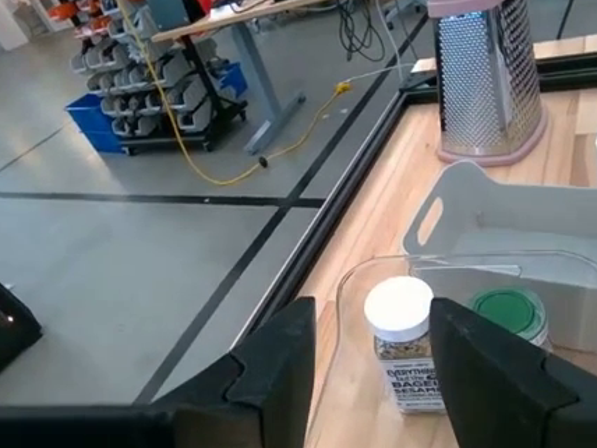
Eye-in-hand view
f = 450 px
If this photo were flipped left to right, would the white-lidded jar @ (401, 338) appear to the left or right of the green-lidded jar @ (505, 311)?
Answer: right
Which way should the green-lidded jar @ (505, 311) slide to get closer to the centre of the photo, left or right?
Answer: left
